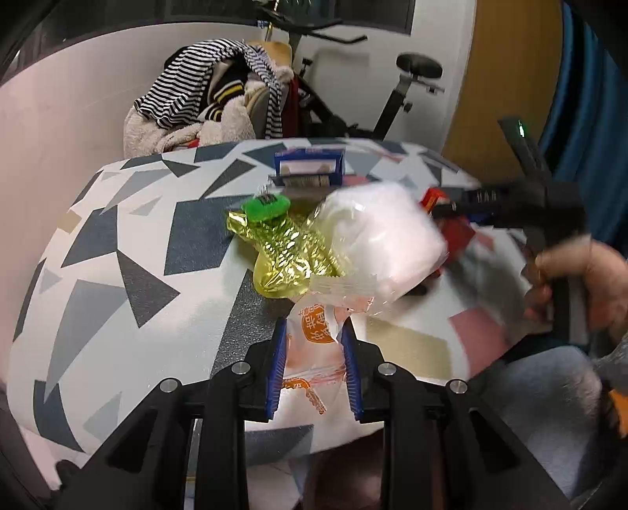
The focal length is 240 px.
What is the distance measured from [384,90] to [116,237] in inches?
52.55

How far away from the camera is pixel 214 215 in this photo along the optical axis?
0.962 ft

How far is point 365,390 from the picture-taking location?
7.2 cm

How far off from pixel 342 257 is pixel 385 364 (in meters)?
0.12

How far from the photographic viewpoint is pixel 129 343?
0.16m

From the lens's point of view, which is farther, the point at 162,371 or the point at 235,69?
the point at 235,69

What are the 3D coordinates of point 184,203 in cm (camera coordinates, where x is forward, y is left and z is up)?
(30.8, 18.4, 8.2)

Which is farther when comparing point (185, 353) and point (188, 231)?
point (188, 231)

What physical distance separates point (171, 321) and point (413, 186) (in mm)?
429

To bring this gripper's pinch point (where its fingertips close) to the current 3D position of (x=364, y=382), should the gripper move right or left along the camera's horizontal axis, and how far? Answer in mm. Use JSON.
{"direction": "right", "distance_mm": 18}

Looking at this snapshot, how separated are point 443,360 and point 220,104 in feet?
2.73

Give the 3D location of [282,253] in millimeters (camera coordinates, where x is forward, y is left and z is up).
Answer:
(215, 26, 7)

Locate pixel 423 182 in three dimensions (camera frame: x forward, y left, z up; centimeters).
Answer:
(42.8, -22.1, 15.6)

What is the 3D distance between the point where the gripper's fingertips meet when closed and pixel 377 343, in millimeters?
88

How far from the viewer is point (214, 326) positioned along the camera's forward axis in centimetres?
18.7

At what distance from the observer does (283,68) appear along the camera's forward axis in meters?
0.67

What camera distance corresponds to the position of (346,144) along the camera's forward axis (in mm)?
537

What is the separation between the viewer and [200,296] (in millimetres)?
205

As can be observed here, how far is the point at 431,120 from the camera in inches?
39.53

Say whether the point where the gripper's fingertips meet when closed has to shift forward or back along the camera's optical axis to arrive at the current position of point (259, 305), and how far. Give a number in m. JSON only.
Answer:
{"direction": "forward", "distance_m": 0.076}

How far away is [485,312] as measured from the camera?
217 mm

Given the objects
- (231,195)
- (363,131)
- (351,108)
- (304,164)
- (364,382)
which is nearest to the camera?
(364,382)

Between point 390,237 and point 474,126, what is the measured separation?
673 millimetres

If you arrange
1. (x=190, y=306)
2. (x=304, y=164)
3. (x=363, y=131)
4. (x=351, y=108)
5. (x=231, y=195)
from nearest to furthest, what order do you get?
1. (x=190, y=306)
2. (x=304, y=164)
3. (x=231, y=195)
4. (x=363, y=131)
5. (x=351, y=108)

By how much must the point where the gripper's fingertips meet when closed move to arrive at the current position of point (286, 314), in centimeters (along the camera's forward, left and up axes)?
(7.3, 2.2, -1.1)

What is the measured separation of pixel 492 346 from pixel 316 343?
0.21 metres

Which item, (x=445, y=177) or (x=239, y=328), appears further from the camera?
(x=445, y=177)
